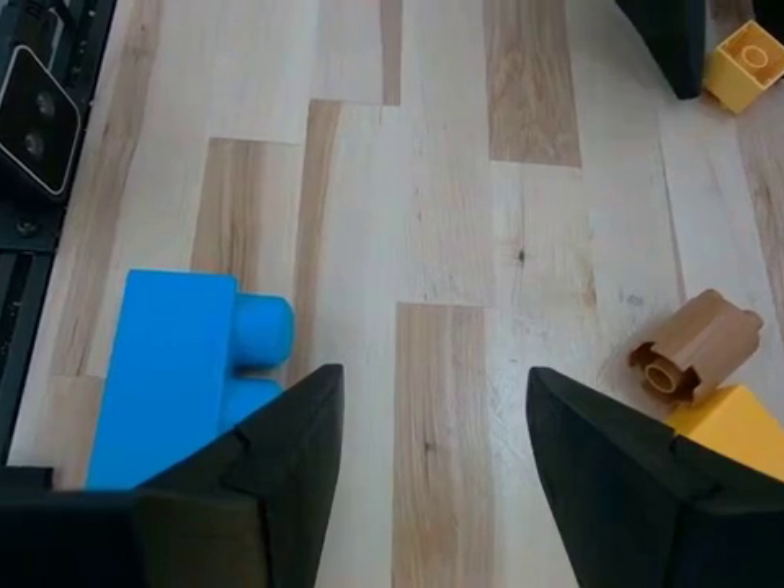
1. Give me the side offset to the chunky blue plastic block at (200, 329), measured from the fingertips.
Should be 7.6 cm to the left.
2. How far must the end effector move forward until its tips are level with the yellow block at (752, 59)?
Estimated 20.3 cm.
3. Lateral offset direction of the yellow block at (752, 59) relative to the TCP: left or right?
From what I can see, right.
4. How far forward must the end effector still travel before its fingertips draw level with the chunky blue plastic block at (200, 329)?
The chunky blue plastic block at (200, 329) is 7.1 cm ahead.
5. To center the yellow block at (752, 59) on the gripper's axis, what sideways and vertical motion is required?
The in-plane displacement from the gripper axis to the yellow block at (752, 59) amounts to 17.8 cm to the right and 7.5 cm up.
